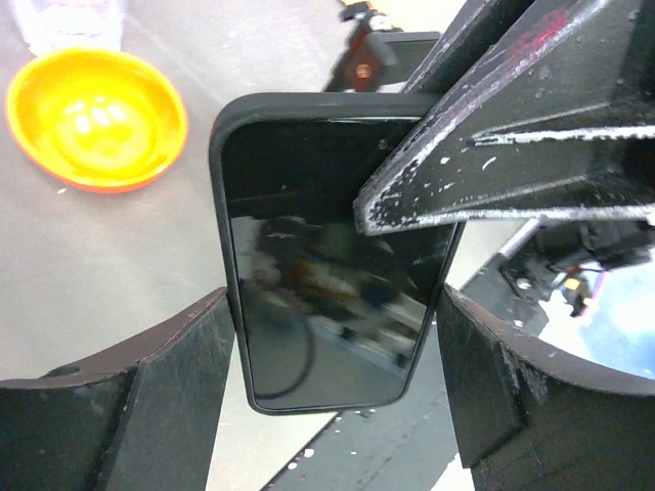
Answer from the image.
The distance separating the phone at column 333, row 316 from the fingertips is 0.9 cm.
